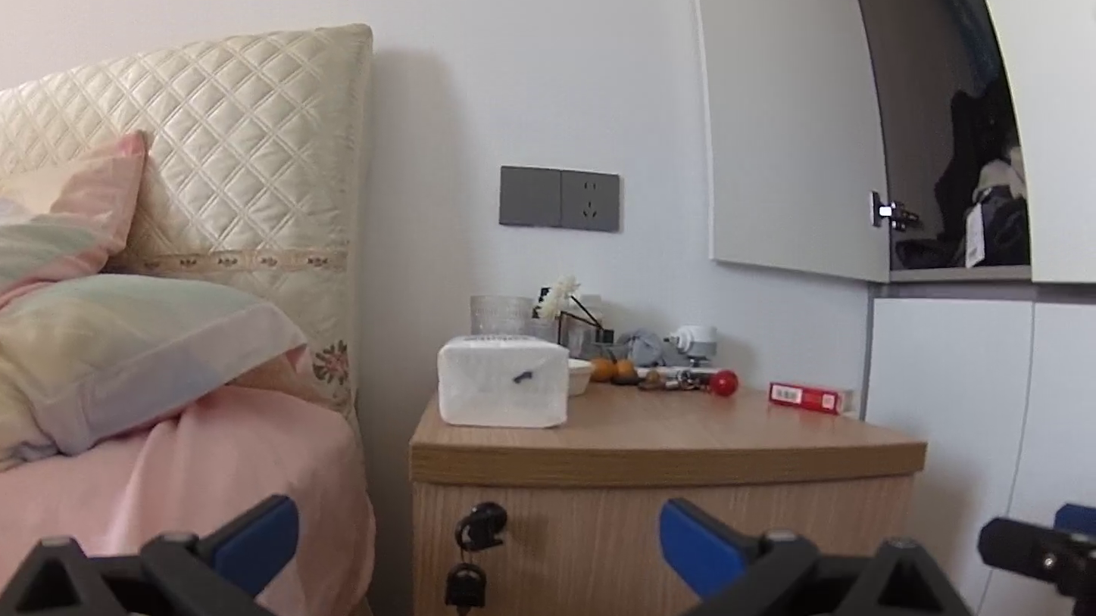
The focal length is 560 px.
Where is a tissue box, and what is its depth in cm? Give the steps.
Pixel: (496, 381)
Opposite edges: (438, 381), (568, 381)
Apparent size = 568 - 438 = 130 px
Real size ≈ 8.2 cm
Depth = focal length × real size / apparent size = 560 × 8.2 / 130 = 35.3 cm
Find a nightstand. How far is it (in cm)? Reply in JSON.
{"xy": [580, 580], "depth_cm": 34.1}
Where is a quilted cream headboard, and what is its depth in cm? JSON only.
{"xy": [248, 200], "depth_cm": 54.6}
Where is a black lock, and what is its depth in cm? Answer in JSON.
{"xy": [466, 580], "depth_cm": 32.2}
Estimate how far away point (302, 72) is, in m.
0.533
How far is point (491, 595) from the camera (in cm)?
34.1
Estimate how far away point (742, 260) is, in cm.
73.3
